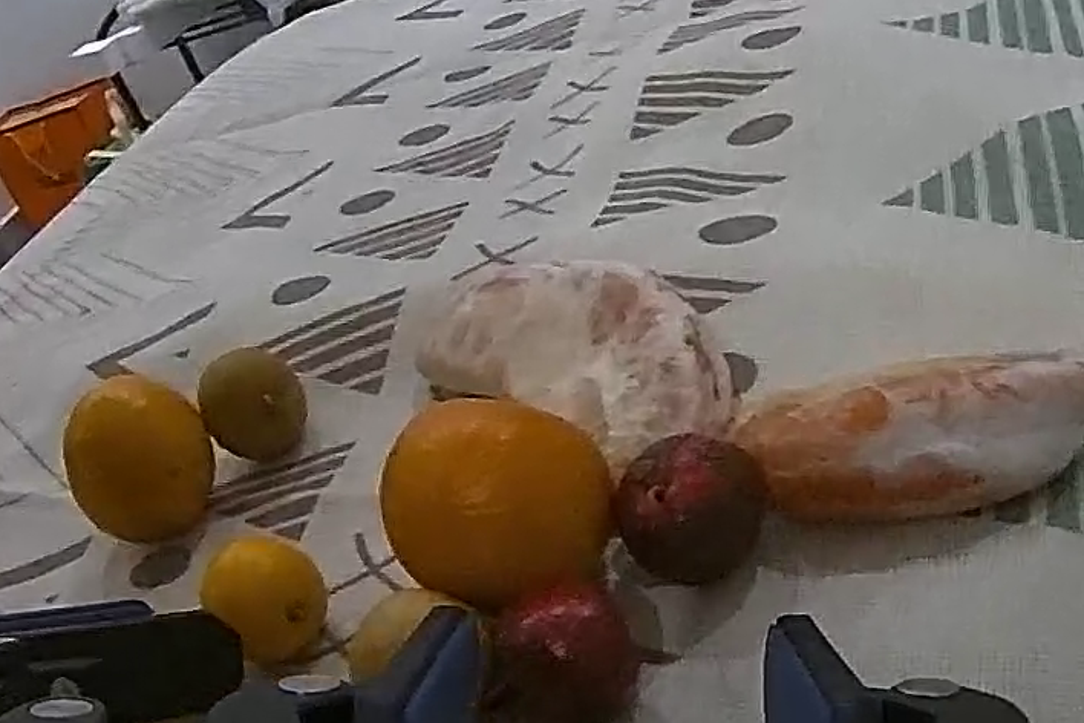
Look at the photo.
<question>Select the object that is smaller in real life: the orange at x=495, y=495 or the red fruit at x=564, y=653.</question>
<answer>the red fruit</answer>
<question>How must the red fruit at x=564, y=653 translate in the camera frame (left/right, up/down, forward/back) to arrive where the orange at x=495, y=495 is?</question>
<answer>left: 1.2 cm, up: 2.3 cm, forward: 1.4 cm</answer>
